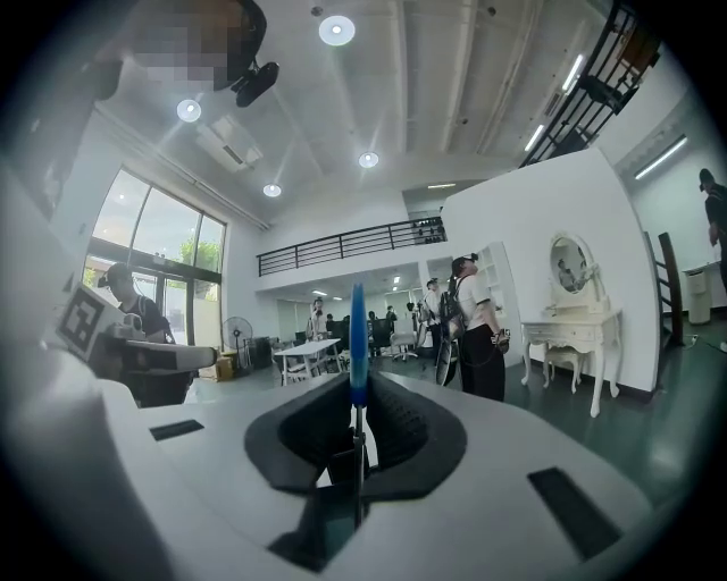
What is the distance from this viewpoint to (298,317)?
24.133ft

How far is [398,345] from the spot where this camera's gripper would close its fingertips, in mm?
3787

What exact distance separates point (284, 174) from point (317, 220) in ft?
6.52

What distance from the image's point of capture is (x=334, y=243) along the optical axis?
4988 mm

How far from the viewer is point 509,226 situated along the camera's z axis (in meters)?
1.88

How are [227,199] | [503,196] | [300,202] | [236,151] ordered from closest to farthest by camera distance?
[503,196] < [236,151] < [227,199] < [300,202]

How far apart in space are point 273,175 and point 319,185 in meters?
1.61

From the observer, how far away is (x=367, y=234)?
4.85 m

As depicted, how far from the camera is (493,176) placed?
424.0 cm

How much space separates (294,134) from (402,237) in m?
4.20

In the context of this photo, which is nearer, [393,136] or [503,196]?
[503,196]

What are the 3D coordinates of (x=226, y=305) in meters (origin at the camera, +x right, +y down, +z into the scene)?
(-3.630, 0.543, 4.015)

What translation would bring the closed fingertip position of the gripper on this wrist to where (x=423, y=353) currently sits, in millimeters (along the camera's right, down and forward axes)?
(1354, 1358, 3209)

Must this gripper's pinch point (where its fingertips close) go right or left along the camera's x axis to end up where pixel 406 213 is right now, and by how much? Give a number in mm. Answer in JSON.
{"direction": "right", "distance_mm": 1408}

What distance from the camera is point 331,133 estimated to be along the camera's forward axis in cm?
384.0

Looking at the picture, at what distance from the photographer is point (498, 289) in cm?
218.4

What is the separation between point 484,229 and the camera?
2.50 meters

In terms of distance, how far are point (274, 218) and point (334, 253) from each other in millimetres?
2882

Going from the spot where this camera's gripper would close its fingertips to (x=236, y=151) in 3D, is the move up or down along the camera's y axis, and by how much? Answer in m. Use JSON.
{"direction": "up", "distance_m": 2.931}

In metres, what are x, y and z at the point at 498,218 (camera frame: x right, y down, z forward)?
(2.123, -1.034, 2.082)

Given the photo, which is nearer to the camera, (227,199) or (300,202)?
(227,199)

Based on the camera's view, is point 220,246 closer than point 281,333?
Yes

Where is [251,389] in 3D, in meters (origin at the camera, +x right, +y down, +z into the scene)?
(-1.932, 1.877, 2.517)

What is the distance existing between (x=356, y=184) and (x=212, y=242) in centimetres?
480.9

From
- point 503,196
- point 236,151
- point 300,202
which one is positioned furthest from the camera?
point 300,202

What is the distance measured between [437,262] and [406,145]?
3932mm

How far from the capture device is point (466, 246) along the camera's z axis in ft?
10.77
